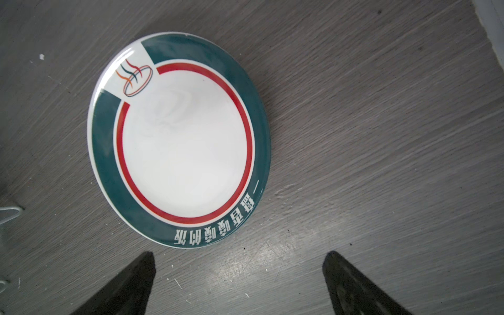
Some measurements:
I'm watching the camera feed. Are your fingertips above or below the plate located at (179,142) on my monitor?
In the photo, the fingertips are below the plate located at (179,142).
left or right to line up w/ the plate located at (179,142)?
The plate located at (179,142)? left.
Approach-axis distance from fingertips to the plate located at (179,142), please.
11.1 cm ahead.
